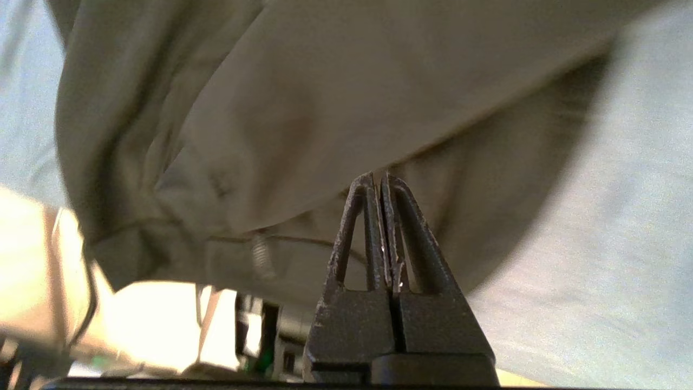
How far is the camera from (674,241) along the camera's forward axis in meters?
0.24

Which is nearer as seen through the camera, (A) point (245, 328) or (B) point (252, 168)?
(B) point (252, 168)

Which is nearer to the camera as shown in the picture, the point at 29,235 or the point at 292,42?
the point at 292,42

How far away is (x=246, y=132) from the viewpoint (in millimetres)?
269

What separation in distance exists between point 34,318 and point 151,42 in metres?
1.65

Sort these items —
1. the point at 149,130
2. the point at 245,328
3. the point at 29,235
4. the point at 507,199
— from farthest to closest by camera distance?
1. the point at 29,235
2. the point at 245,328
3. the point at 149,130
4. the point at 507,199

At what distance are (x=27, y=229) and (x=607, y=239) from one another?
1.73m

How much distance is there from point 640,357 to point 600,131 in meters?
0.18

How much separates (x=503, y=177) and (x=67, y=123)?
1.236ft

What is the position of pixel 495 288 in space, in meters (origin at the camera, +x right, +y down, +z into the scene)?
(0.125, 0.078, 0.291)

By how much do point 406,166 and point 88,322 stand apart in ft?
5.48

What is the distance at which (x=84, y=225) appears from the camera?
13.77 inches

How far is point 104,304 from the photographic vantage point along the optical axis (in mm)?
1376

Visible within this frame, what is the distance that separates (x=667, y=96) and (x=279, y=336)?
0.84 m

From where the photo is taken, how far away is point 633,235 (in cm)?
24.3

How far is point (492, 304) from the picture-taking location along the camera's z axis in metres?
0.30

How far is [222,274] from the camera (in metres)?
0.35

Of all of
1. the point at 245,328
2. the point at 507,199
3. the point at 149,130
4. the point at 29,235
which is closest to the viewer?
the point at 507,199

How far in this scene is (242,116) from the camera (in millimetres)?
266

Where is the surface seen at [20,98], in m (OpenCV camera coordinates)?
(-0.350, -0.105, 0.372)

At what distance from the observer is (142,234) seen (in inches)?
14.71

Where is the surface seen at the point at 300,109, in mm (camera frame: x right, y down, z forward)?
(-33, -62, 250)

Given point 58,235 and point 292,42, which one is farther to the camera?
point 58,235
